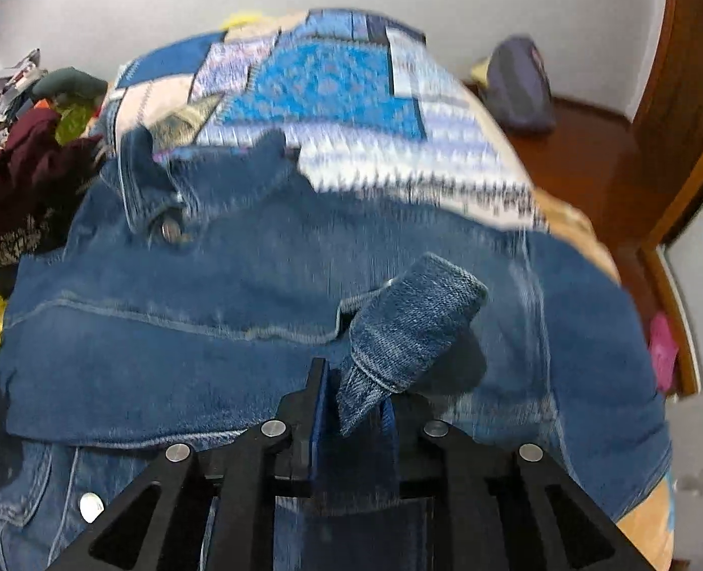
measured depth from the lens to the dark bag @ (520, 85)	947 millimetres
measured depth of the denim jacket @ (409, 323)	96 millimetres
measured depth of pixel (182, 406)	142 millimetres
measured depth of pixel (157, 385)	143 millimetres
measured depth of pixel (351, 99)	384 millimetres
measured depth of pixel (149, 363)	148 millimetres
